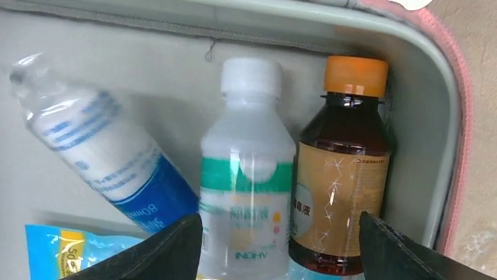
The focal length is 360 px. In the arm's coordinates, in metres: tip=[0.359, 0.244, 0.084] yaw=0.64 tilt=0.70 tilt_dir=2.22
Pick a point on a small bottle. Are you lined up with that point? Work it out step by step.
Small bottle: at (344, 153)
Going straight down, the gripper lands at: (280, 211)
Error right in the picture ≈ 0.028 m
Error up in the picture ≈ 0.026 m
Picture right, in the arm's axes = (cos(yaw), sin(yaw)) = (cos(0.64), sin(0.64)) = (0.802, 0.597)
Picture up, in the arm's axes = (-sin(yaw), cos(yaw)) = (-0.597, 0.802)
Move = error right × picture right + error up × picture up = 0.028 × (0.802, 0.597) + 0.026 × (-0.597, 0.802) = (0.007, 0.038) m
New position = tip + move = (0.359, 0.244) + (0.007, 0.038) = (0.366, 0.282) m
Length of the move = √(0.007² + 0.038²) = 0.039 m
Lined up (within 0.02 m)? 0.039 ≥ 0.02, so no
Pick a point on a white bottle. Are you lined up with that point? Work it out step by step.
White bottle: at (248, 149)
Going straight down, the gripper lands at: (280, 211)
Error right in the picture ≈ -0.014 m
Error up in the picture ≈ 0.029 m
Picture right, in the arm's axes = (cos(yaw), sin(yaw)) = (cos(0.64), sin(0.64)) = (0.802, 0.597)
Picture up, in the arm's axes = (-sin(yaw), cos(yaw)) = (-0.597, 0.802)
Move = error right × picture right + error up × picture up = -0.014 × (0.802, 0.597) + 0.029 × (-0.597, 0.802) = (-0.029, 0.015) m
New position = tip + move = (0.359, 0.244) + (-0.029, 0.015) = (0.330, 0.259) m
Length of the move = √((-0.029)² + 0.015²) = 0.033 m
Lined up (within 0.02 m)? 0.033 ≥ 0.02, so no
